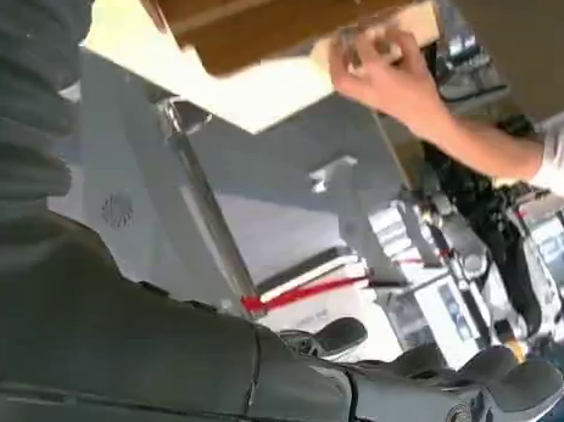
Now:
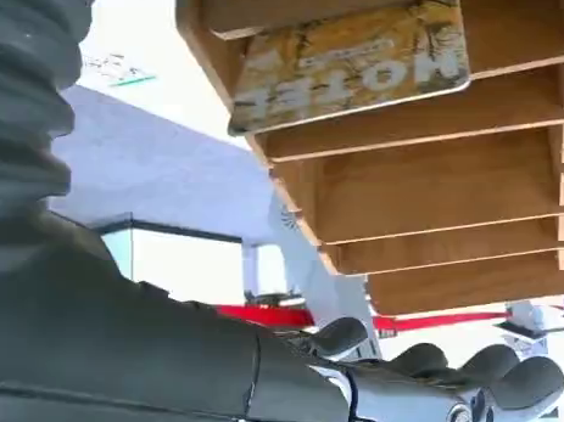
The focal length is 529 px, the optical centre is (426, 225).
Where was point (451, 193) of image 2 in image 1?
out of view
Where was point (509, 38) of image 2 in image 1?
out of view
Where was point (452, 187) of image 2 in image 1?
out of view
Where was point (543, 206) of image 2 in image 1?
out of view
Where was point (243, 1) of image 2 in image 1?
out of view
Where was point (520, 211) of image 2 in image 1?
out of view
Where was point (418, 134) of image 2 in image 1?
out of view
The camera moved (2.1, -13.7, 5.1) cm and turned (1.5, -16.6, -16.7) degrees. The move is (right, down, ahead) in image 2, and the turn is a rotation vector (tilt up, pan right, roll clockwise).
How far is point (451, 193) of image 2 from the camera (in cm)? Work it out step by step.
Same point in image 1: out of view, so can't triangulate
Depth by eye ≈ 21.1 cm
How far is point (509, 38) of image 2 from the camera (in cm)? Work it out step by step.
Same point in image 1: out of view, so can't triangulate
Depth by eye ≈ 14.8 cm
